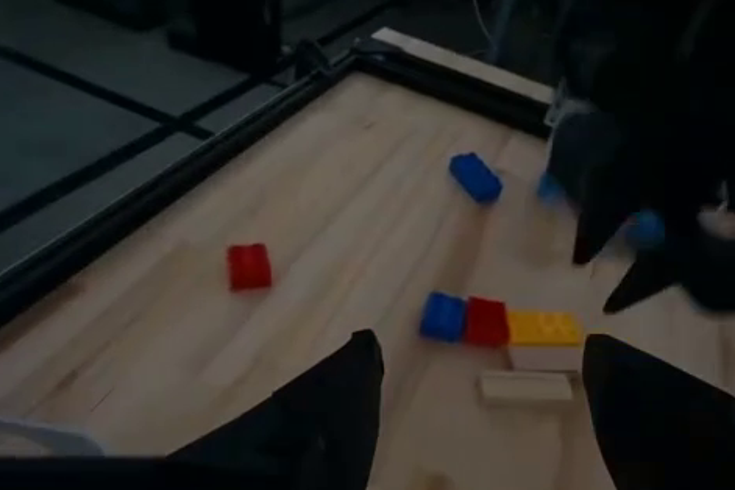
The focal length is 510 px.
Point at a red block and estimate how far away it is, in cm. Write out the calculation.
Location: (487, 328)
Endpoints: (485, 344), (489, 299)
Span in pixels = √((489 − 485)² + (344 − 299)²) = 45 px
True span ≈ 3.8 cm
Distance = focal length × true span ÷ span in pixels = 510 × 3.8 ÷ 45 = 43.1 cm
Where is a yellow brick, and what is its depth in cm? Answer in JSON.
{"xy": [539, 328], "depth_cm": 42.3}
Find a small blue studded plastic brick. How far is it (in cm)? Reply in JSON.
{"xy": [473, 173], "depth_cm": 57.3}
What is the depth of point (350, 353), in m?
0.093
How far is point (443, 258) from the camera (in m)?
0.487
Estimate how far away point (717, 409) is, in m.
0.071
